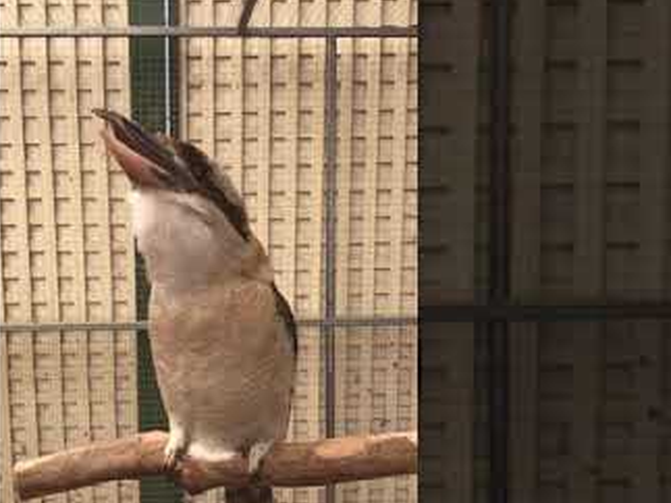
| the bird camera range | 38.5 inches. |
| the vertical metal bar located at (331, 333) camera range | 42.3 inches. |
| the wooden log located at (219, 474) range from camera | 40.1 inches. |
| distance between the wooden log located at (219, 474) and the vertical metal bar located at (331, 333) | 7.4 inches. |
